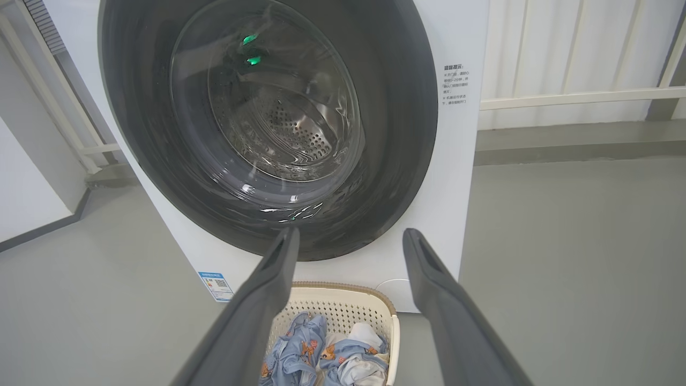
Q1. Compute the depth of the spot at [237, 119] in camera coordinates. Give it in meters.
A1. In this image, the depth of the spot at [237, 119] is roughly 0.446 meters.

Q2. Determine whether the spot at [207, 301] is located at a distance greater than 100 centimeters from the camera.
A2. No

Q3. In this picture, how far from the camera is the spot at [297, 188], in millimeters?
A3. The camera is separated from the spot at [297, 188] by 488 millimeters.

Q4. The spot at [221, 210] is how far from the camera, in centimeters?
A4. The camera is separated from the spot at [221, 210] by 47.9 centimeters.

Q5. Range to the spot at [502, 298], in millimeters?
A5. The depth of the spot at [502, 298] is 602 millimeters.

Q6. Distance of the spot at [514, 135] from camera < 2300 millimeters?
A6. Yes

